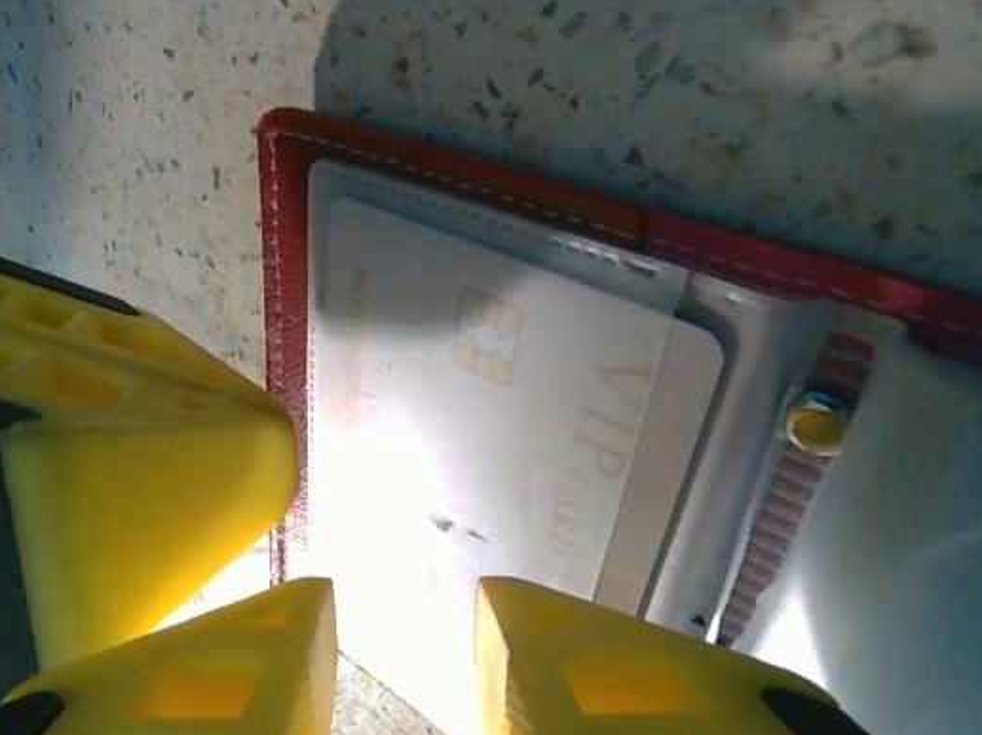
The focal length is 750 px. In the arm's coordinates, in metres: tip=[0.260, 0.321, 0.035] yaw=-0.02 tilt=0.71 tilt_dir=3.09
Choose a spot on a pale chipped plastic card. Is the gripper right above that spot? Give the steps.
Pale chipped plastic card: pixel (511, 386)
Spot straight below the gripper: (489, 538)
Gap right in the picture ≈ 0.002 m
Gap up in the picture ≈ 0.026 m
Picture right, in the arm's axes = (cos(yaw), sin(yaw)) = (cos(-0.02), sin(-0.02)) = (1.000, -0.020)
Picture up, in the arm's axes = (-sin(yaw), cos(yaw)) = (0.020, 1.000)
Move = gap right × picture right + gap up × picture up = 0.002 × (1.000, -0.020) + 0.026 × (0.020, 1.000) = (0.003, 0.026) m
New position = tip + move = (0.260, 0.321) + (0.003, 0.026) = (0.263, 0.347) m
Distance to move = √(0.003² + 0.026²) = 0.026 m
Lined up (within 0.02 m)? 0.026 ≥ 0.02, so no
